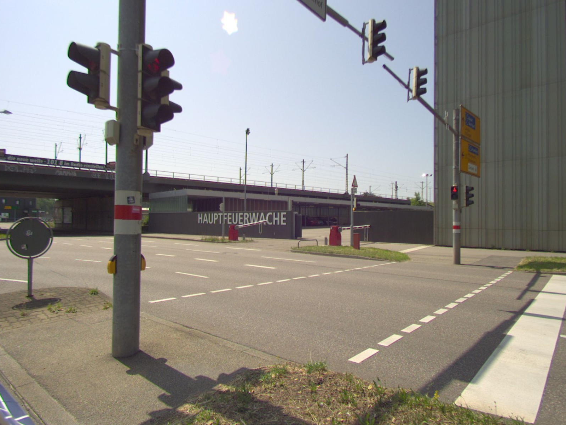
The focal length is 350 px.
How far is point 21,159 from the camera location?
36.0 metres

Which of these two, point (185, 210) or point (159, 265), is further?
point (185, 210)

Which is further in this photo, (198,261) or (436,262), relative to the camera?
(436,262)

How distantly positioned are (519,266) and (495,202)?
7.54m

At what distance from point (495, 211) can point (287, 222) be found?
49.2ft

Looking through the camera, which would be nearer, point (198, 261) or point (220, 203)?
point (198, 261)

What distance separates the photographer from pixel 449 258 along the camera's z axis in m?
16.6

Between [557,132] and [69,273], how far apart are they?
74.1 feet

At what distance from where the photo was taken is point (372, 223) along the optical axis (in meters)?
25.3

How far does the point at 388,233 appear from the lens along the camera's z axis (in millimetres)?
24497

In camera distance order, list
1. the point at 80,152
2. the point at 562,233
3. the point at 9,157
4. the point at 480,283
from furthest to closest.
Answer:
the point at 80,152, the point at 9,157, the point at 562,233, the point at 480,283

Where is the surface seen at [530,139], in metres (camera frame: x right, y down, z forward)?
(13.12, -3.80, 19.16)

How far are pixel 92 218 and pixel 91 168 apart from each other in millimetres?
14696

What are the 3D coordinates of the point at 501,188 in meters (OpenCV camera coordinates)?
(12.10, -1.31, 19.95)

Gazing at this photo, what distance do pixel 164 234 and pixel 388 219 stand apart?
27.7 metres

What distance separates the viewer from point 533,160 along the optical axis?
19.1 metres

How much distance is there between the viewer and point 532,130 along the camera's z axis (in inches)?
752

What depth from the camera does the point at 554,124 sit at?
18527 millimetres

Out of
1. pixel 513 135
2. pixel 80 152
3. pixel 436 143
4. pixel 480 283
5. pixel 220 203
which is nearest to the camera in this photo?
pixel 480 283

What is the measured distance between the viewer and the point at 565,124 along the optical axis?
18271mm

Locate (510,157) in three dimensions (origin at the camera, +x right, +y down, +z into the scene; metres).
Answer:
(12.45, -2.95, 19.70)

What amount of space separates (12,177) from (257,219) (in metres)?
28.2

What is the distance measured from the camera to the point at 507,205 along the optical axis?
19739 millimetres
